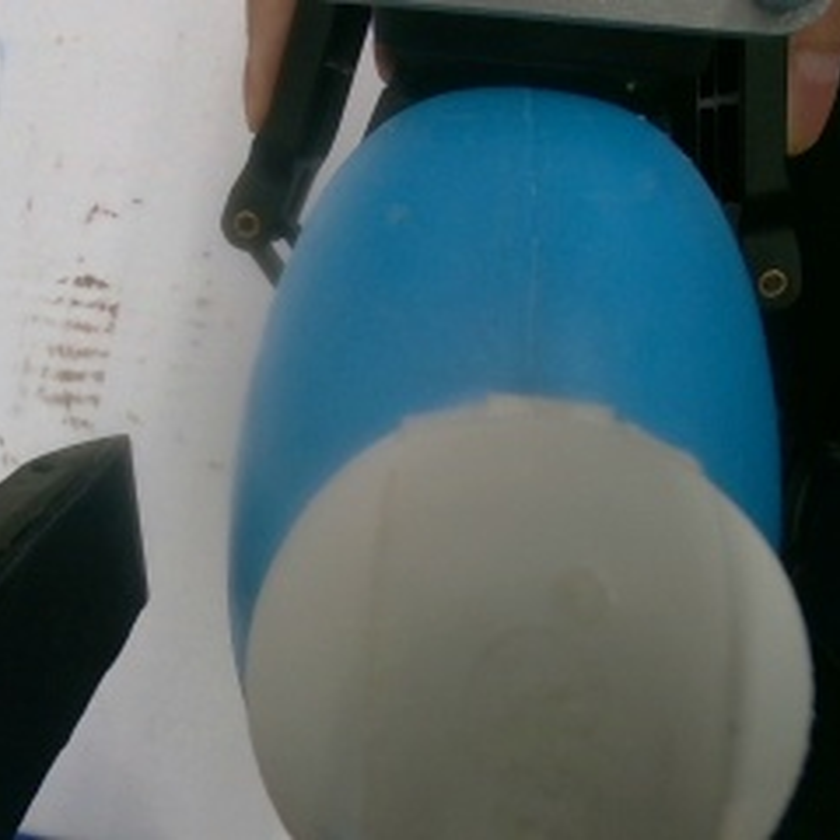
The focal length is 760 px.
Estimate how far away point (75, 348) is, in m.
0.357
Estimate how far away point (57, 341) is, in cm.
35.7
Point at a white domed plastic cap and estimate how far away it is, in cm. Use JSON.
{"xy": [530, 659], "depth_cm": 4.9}
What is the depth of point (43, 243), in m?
0.357
